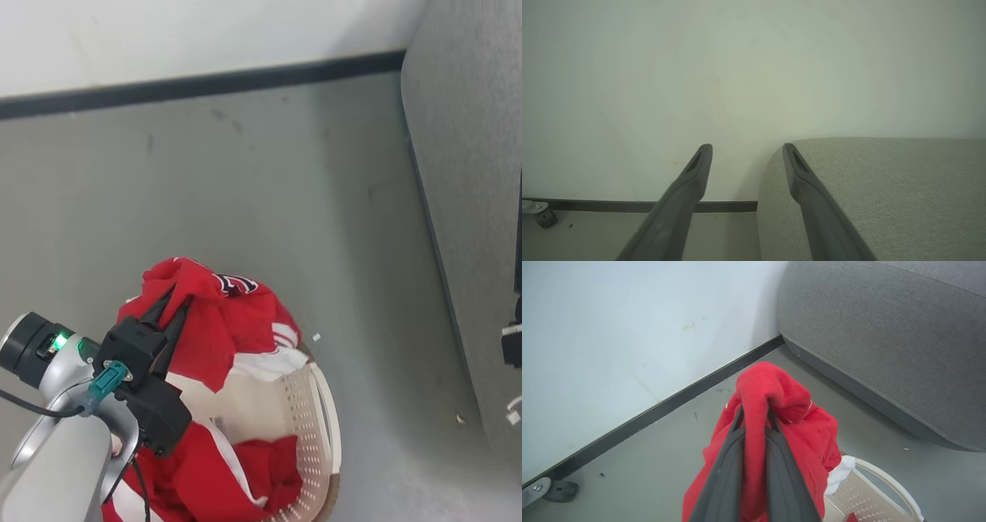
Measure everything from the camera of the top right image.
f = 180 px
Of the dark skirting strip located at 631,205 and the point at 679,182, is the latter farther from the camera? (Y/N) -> N
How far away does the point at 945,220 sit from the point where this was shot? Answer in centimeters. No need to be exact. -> Somewhere near 20 centimeters.
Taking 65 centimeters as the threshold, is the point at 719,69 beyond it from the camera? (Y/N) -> N
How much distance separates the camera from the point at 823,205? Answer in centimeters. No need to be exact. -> Estimated at 7 centimeters.
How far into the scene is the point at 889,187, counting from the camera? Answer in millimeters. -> 251 millimeters, roughly.
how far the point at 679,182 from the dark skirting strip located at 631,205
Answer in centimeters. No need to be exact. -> roughly 64 centimeters
